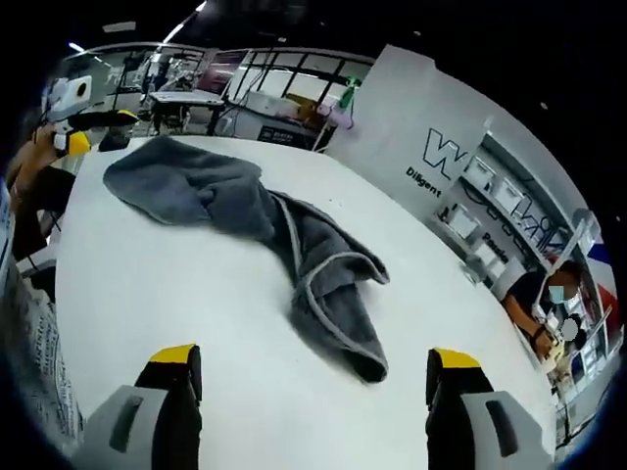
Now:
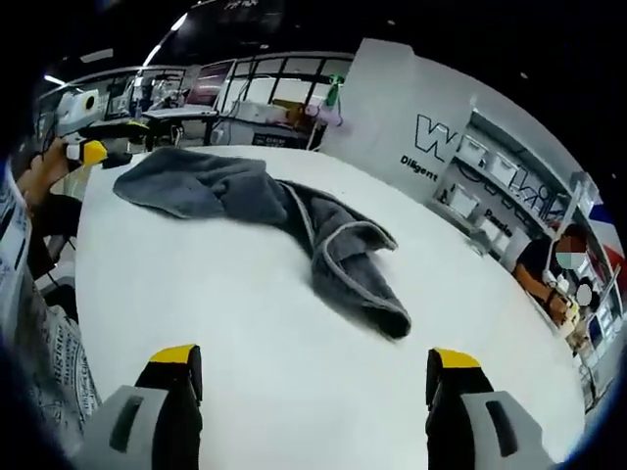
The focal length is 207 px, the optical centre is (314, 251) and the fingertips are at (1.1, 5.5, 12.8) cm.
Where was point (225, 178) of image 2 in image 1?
[214, 184]
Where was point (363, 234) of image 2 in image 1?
[354, 265]
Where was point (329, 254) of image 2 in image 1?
[312, 290]
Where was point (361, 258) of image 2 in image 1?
[348, 289]
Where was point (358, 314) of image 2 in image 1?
[334, 354]
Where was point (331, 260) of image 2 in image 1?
[313, 298]
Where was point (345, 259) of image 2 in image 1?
[329, 294]
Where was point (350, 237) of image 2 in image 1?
[338, 268]
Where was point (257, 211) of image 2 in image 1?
[243, 224]
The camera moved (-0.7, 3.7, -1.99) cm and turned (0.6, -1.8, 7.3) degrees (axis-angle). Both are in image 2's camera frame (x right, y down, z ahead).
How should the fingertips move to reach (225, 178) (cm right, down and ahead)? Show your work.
Same point in image 1: (214, 184)
Lens distortion: too large to triangulate
Estimated depth ~ 27.8 cm
Right of the camera ~ -13.5 cm
Down from the camera ~ -11.0 cm
From the fingertips = (right, down, depth) - fingertips = (-13.5, -11.0, 27.8) - (1.1, 5.5, 12.8) = (-14.6, -16.5, 15.0) cm
Is that point where the fingertips would close? no
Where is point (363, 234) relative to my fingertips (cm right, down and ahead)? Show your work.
Same point in image 1: (354, 265)
Lens distortion: small
With the camera's turn undone = (354, 265) rotated by (-0.6, 1.8, -7.3) degrees = (362, 262)
Disparity in y = 262 - 234 = 28 px
Pixels from centre = 262 - 251 = 11 px
Depth = (focal length * move down - pixels from centre * move ahead) / disparity = (207 * 3.7 - 11 * (-1.99)) / 28 = (765.9 - (-21.89)) / 28 = 787.79 / 28 = 28.1 cm
Right of the camera = (x - centre x) * depth / focal length = (363 - 314) * 28.1 / 207 = 6.7 cm
Down from the camera = (y - centre y) * depth / focal length = (234 - 251) * 28.1 / 207 = -2.3 cm
From the fingertips = (right, down, depth) - fingertips = (6.7, -2.3, 28.1) - (1.1, 5.5, 12.8) = (5.6, -7.8, 15.3) cm
Is that point where the fingertips would close? no
